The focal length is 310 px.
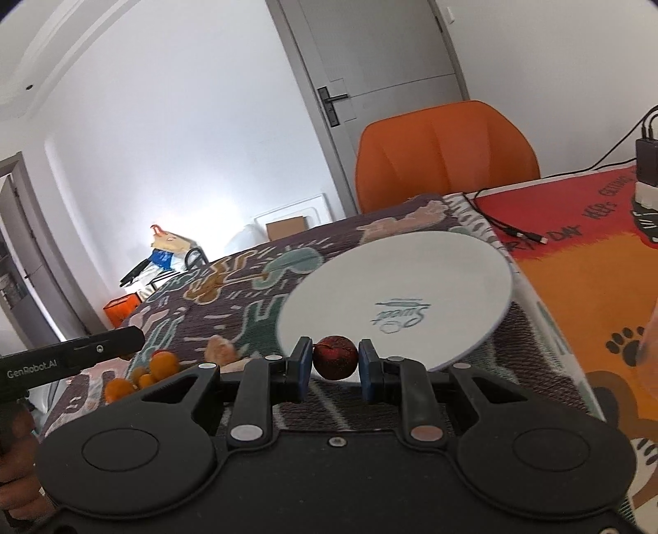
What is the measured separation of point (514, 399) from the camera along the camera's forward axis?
6.8 centimetres

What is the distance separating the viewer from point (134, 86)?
141.6 cm

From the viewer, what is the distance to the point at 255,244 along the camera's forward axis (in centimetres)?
169.7

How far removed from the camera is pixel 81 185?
1.74 m

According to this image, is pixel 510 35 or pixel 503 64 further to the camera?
pixel 503 64

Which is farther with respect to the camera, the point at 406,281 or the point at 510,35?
the point at 510,35

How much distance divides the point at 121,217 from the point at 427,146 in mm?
2192

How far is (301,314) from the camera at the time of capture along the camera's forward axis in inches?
11.03

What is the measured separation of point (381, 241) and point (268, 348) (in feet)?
0.56

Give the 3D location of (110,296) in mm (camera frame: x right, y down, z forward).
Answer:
(-2065, 230, 2233)

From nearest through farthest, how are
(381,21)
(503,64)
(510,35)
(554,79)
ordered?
(554,79)
(510,35)
(503,64)
(381,21)

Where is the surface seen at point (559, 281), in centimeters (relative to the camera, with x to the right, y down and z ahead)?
(21.4, 0.9, 24.0)

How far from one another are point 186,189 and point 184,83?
0.69 metres

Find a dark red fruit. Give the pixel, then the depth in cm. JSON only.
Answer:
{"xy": [335, 357], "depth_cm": 12.0}

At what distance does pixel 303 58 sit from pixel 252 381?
1.74 metres

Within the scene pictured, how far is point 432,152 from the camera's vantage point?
0.72 meters

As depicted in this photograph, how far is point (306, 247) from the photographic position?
0.49m

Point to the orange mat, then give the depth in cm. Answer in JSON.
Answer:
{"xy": [596, 263], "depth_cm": 23.5}

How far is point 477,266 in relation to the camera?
253mm
